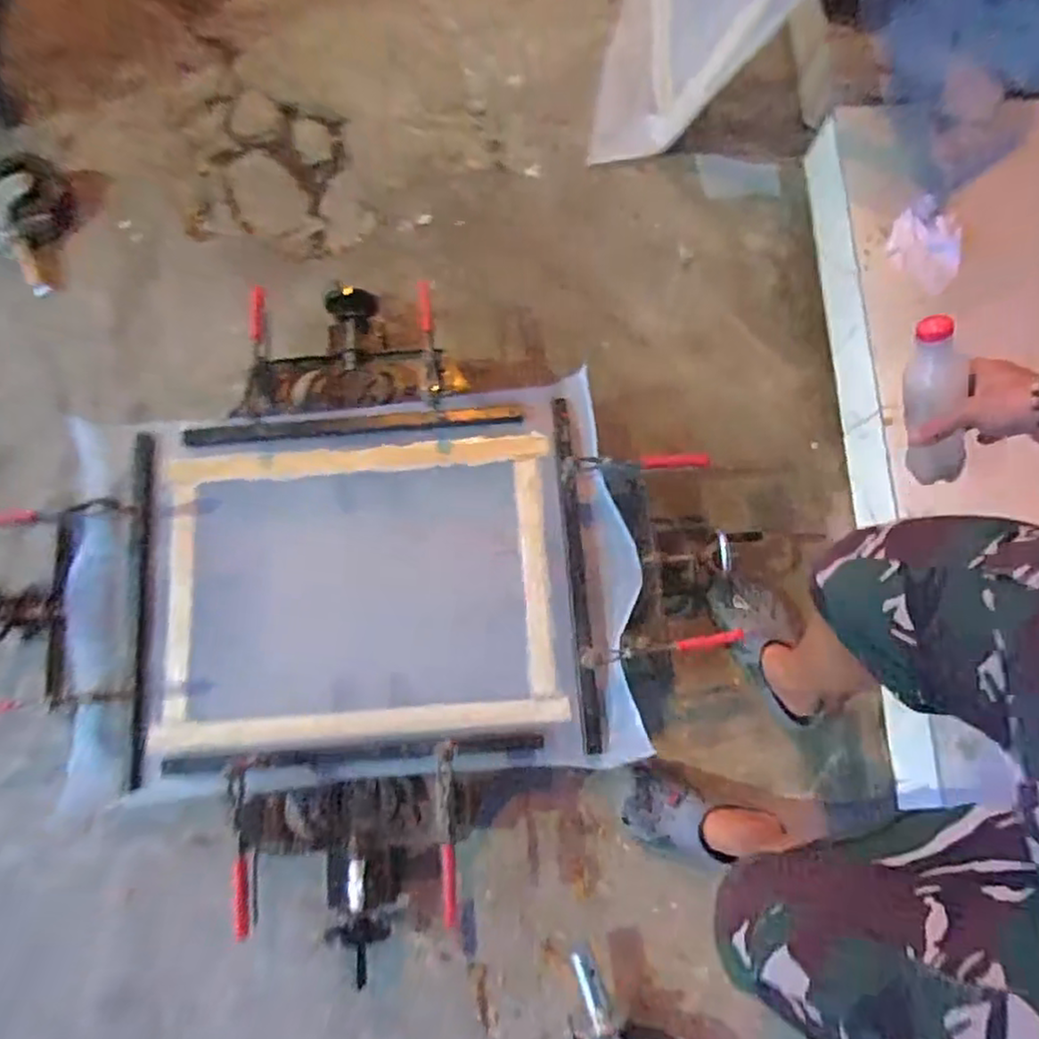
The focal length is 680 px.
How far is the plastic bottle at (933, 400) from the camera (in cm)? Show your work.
Edges: (934, 314), (934, 484)
Actual span ≈ 16.6 cm
Span in pixels = 484 − 314 = 170 px
Depth = focal length × actual span / span in pixels = 680 × 16.6 / 170 = 66.4 cm
